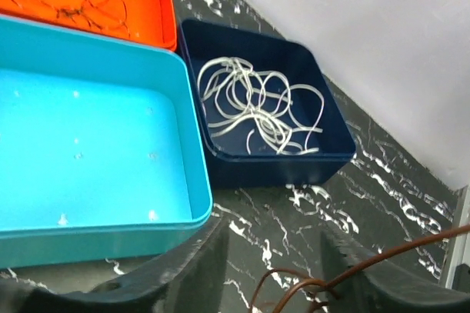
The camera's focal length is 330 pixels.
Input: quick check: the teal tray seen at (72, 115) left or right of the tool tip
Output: Left
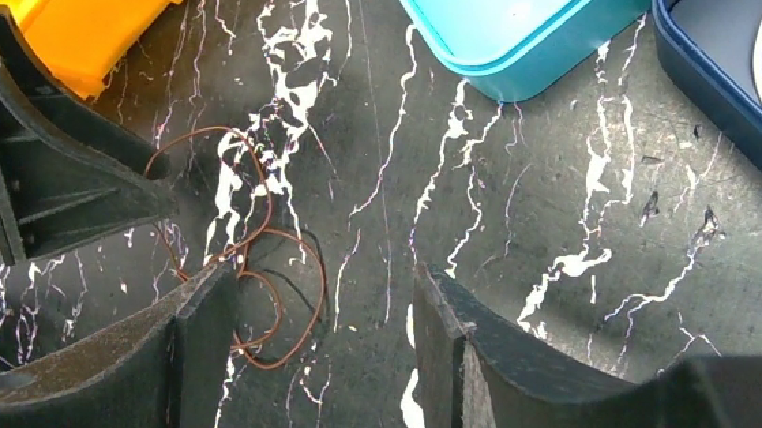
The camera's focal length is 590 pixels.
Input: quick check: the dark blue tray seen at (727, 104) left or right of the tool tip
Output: Right
